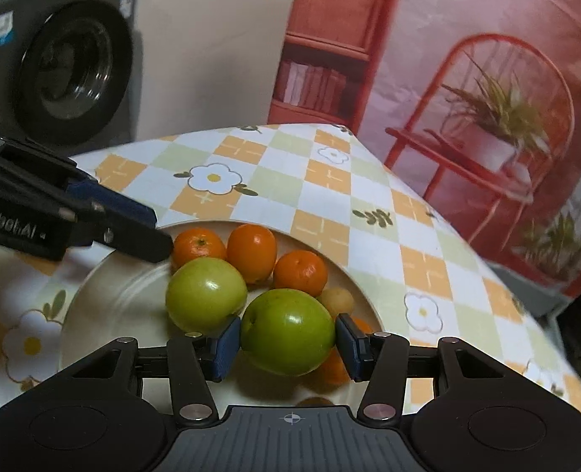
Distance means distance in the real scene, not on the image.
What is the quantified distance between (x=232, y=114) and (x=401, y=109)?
24.34 inches

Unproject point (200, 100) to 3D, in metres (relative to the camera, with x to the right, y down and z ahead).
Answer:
(-0.322, -0.490, 1.019)

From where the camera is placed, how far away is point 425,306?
0.814ft

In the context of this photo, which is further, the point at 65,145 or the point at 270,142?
the point at 65,145

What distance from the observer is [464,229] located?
0.767 metres

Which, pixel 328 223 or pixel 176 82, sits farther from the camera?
pixel 176 82

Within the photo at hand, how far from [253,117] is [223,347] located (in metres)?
1.016

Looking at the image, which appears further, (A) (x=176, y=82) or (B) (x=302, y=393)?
(A) (x=176, y=82)

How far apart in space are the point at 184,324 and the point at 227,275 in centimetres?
3.6

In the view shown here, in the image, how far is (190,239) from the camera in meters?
0.199

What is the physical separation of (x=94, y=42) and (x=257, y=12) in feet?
1.780

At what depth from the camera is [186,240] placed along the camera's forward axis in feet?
0.649

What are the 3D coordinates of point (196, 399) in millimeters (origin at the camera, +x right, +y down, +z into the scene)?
(-21, 36, 61)

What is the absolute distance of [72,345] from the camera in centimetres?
13.7

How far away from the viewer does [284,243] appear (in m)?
0.228

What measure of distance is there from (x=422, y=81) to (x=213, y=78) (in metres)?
0.704

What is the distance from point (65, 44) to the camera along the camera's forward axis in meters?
0.653

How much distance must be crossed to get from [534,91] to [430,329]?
2.142 feet

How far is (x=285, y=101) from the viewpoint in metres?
0.668

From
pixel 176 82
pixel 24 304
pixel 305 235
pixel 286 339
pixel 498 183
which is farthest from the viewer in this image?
pixel 176 82

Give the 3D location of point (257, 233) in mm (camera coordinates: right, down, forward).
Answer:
(-23, -2, 212)

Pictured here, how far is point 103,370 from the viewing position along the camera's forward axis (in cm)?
7.1

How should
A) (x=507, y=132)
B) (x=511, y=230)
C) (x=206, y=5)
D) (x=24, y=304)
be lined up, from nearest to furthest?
(x=24, y=304)
(x=507, y=132)
(x=511, y=230)
(x=206, y=5)
